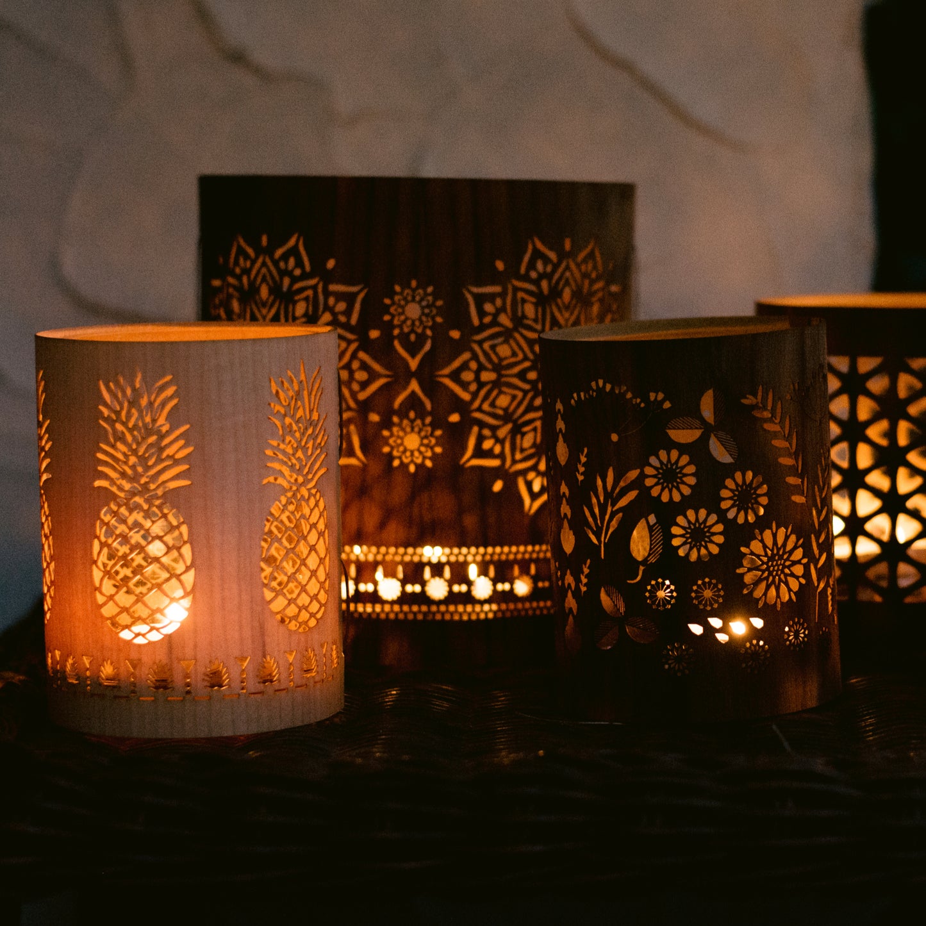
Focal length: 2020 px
- the small pineapple lantern seen at column 189, row 526 breadth: 8.2 cm
- the dark wooden lantern seen at column 430, row 377 - width: 15.0 cm
